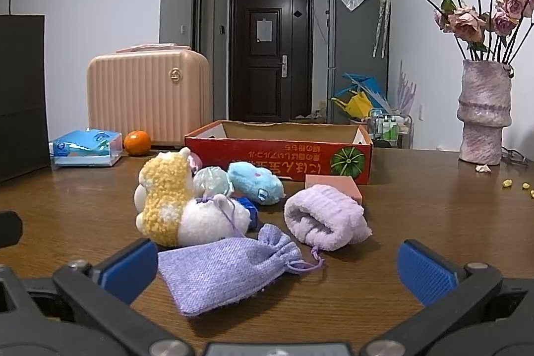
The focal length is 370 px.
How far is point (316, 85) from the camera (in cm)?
507.2
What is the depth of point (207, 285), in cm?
26.2
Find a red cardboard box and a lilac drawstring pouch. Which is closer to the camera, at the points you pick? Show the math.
Red cardboard box: pixel (290, 149), depth ≈ 61.6 cm
Lilac drawstring pouch: pixel (207, 277), depth ≈ 26.9 cm
Depths: 26.9 < 61.6
Answer: lilac drawstring pouch
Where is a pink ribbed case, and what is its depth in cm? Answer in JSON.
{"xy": [152, 89], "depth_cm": 82.9}
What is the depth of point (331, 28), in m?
3.197
